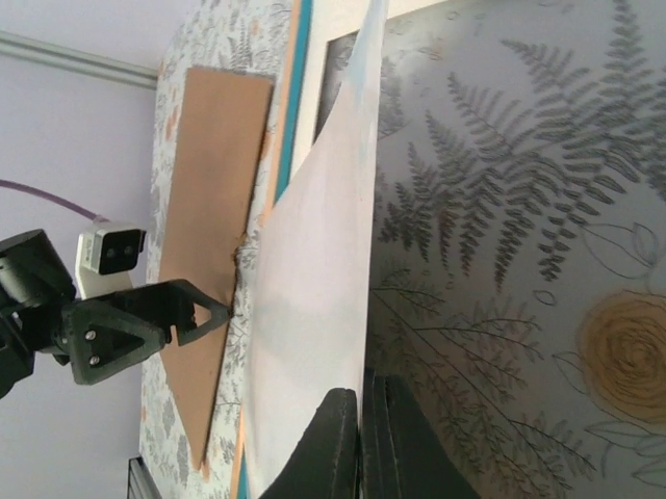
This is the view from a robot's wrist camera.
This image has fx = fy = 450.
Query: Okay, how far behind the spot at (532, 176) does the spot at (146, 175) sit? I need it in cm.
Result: I'd say 70.7 cm.
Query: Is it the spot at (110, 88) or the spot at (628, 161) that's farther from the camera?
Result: It would be the spot at (110, 88).
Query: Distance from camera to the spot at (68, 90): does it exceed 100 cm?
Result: No
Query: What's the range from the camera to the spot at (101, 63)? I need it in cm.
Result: The spot at (101, 63) sits about 82.6 cm away.
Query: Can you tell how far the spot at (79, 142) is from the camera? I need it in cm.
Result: Its depth is about 81.6 cm.
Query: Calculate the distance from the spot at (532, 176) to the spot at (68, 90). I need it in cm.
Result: 88.0 cm
